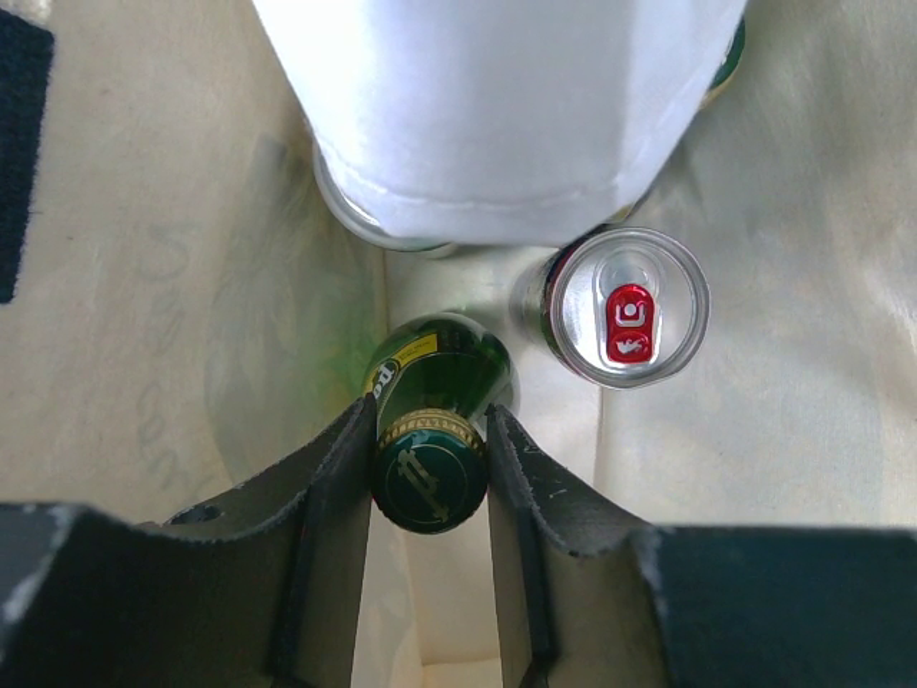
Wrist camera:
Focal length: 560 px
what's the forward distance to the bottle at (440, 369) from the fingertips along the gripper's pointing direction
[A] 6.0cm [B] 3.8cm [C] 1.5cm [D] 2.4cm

B

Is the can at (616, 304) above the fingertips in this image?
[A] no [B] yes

B

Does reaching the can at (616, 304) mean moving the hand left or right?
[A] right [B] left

A

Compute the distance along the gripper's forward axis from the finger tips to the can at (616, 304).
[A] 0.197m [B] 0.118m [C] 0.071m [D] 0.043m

D

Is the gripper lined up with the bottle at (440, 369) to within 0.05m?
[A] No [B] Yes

B

